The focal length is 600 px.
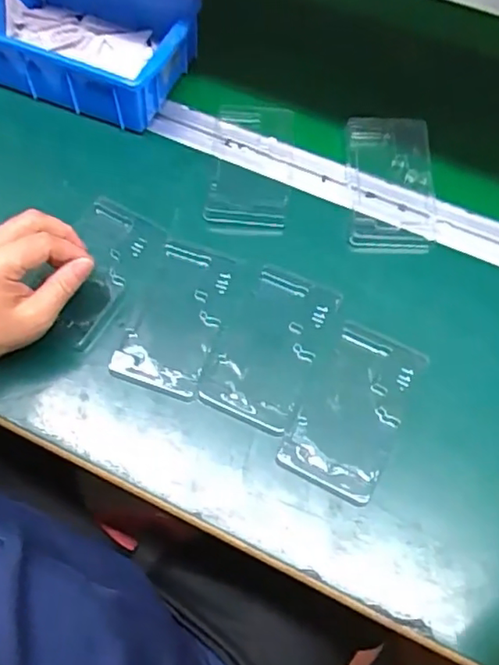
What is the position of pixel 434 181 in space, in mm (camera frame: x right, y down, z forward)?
(166, -135, 552)

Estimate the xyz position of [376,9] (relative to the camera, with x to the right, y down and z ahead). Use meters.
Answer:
(0.116, -0.297, 0.569)

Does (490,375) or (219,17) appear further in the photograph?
(219,17)

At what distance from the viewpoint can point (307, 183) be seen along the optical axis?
0.55m

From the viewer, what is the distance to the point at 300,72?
75.5cm

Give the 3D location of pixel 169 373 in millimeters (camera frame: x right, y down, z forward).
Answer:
(-63, 32, 466)

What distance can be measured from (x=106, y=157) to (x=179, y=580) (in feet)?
1.33

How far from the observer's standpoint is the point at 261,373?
1.535 feet

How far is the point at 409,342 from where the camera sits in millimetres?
480

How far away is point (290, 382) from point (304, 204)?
0.557 feet

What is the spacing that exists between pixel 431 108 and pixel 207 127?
315 mm

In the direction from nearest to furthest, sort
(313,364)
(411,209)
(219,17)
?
(313,364) → (411,209) → (219,17)

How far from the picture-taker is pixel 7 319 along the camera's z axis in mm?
418

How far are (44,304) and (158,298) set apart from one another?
9.8cm

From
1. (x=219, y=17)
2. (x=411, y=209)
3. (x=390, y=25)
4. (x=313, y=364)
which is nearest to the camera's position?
(x=313, y=364)

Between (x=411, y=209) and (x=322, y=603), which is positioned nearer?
(x=411, y=209)

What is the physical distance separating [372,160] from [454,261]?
0.396 feet

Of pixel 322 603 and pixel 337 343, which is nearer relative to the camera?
pixel 337 343

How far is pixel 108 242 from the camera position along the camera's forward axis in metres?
0.51

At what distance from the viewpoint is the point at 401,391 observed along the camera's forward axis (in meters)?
0.46

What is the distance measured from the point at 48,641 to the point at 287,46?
0.66 metres

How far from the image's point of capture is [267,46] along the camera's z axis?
0.72 meters

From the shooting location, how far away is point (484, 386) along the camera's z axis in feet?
1.54
